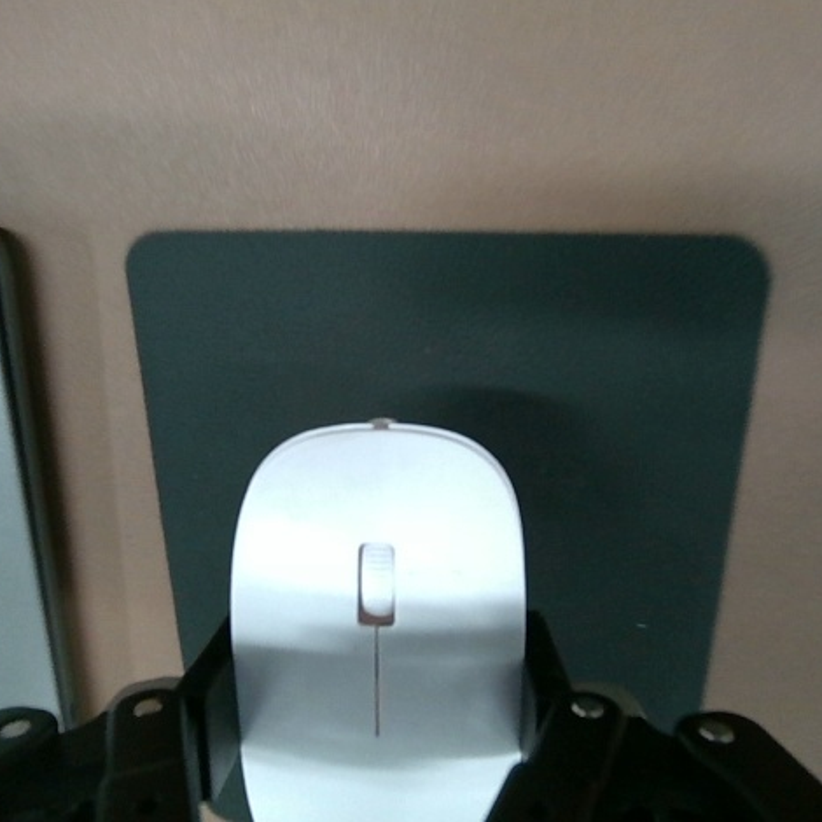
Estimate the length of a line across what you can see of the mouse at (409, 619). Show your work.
True span ~ 5.9 cm
Edges: (231, 619), (523, 619)
Apparent span = 523 - 231 = 292 px
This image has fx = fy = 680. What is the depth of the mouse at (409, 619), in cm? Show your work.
Distance from the camera = focal length * true span / apparent span = 680 * 5.9 / 292 = 13.7 cm
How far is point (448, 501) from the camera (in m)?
0.134
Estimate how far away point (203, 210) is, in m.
0.175
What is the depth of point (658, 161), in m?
0.156
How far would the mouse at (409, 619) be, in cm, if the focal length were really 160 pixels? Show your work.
Distance from the camera = focal length * true span / apparent span = 160 * 5.9 / 292 = 3.2 cm
